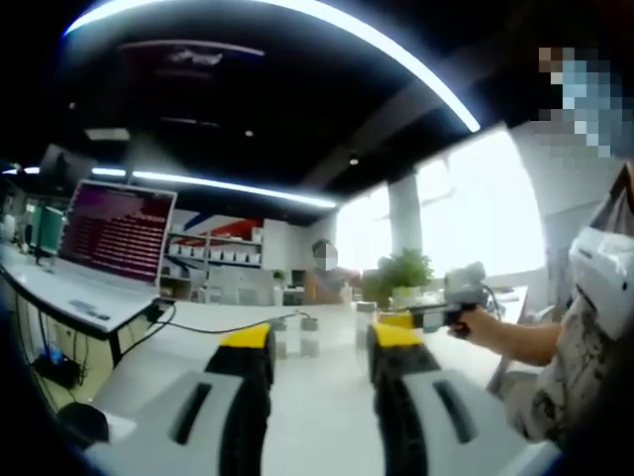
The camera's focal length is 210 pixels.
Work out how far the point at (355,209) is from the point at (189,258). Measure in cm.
I get 417.1cm.
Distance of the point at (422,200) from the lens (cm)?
290.9cm or so.
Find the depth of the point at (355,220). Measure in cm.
Somewhere near 443.5cm.
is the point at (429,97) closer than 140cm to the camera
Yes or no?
no
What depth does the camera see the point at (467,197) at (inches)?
Roughly 87.0in from the viewpoint.
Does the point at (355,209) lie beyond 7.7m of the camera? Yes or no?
no
